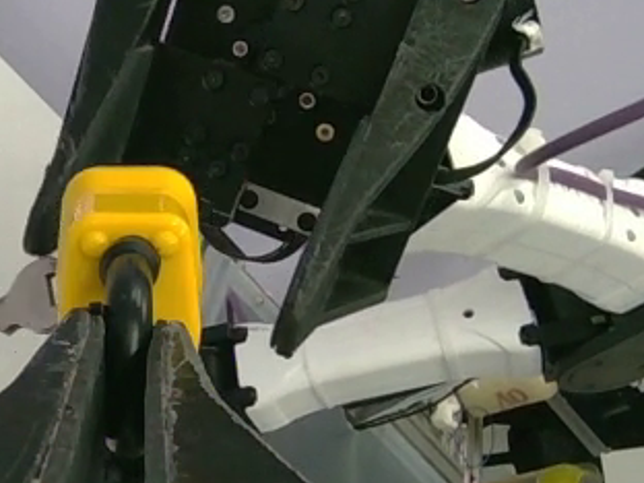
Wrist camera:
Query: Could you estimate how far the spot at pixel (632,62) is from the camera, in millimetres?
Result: It's 822 mm away.
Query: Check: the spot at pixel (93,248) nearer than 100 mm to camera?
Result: no
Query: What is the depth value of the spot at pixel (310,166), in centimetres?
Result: Its depth is about 27.8 cm.
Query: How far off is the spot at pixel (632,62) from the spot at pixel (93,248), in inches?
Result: Best guess: 29.6 in.
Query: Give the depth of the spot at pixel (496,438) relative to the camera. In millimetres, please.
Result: Roughly 1639 mm from the viewpoint.
